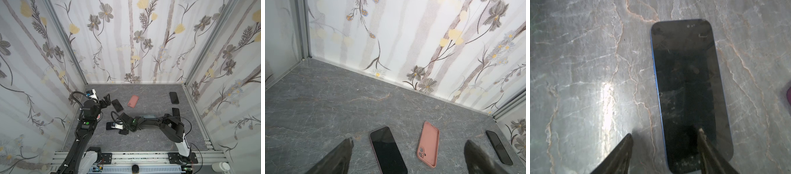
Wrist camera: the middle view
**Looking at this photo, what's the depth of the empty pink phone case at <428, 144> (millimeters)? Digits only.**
429

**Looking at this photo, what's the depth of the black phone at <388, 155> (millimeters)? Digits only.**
341

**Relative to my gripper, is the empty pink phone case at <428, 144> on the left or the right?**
right

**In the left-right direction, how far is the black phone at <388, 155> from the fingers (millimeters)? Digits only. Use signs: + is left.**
55

